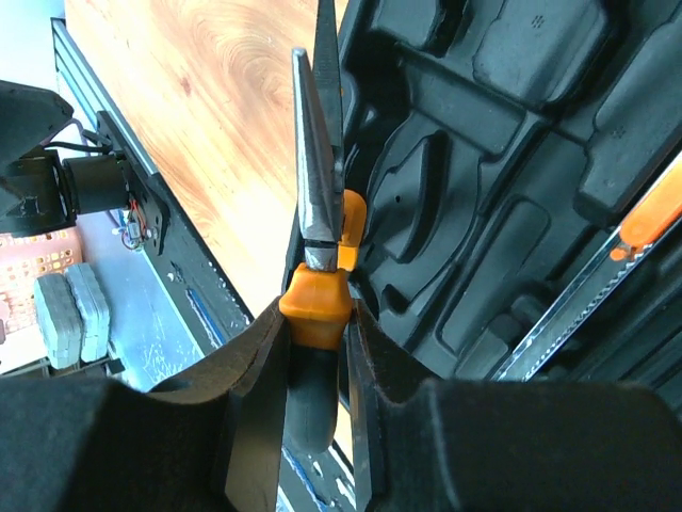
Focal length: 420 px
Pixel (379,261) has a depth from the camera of 21 cm.
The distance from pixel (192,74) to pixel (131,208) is 22 cm.
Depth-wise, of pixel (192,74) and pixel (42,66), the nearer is pixel (192,74).
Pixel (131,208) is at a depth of 48 cm.
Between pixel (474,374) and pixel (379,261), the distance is 7 cm.
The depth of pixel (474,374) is 16 cm.
